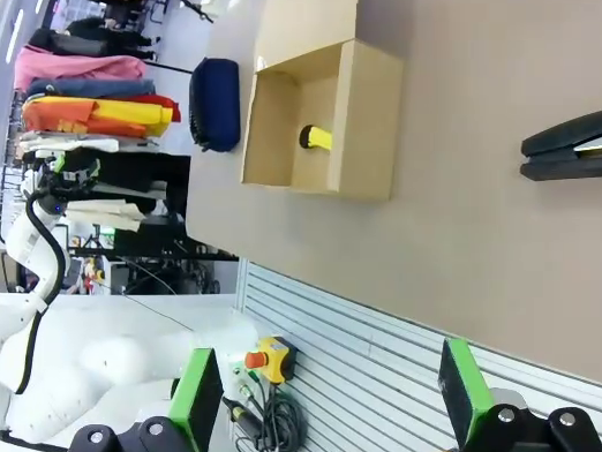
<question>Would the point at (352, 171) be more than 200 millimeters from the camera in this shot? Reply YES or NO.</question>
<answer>YES</answer>
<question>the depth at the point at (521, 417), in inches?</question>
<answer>approx. 3.6 inches</answer>
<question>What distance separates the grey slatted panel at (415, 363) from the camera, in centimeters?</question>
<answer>approx. 62.0 centimeters</answer>
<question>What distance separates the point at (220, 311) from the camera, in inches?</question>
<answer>approx. 89.4 inches</answer>
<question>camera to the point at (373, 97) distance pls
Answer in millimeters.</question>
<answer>approx. 469 millimeters</answer>
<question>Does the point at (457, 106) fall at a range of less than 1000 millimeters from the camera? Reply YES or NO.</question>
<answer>YES</answer>
